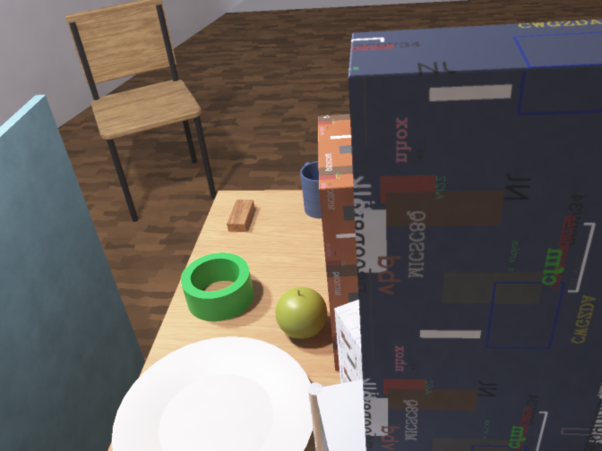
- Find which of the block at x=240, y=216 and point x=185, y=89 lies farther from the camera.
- Point x=185, y=89.
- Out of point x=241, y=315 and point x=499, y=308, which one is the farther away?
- Point x=241, y=315.
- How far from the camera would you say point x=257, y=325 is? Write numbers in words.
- Eighty-nine centimetres.
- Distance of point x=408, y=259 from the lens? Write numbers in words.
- Thirty-two centimetres.
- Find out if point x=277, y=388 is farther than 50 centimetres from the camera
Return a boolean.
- True
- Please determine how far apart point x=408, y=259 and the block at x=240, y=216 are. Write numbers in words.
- Seventy-eight centimetres.
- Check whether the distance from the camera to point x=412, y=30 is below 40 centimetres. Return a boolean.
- True
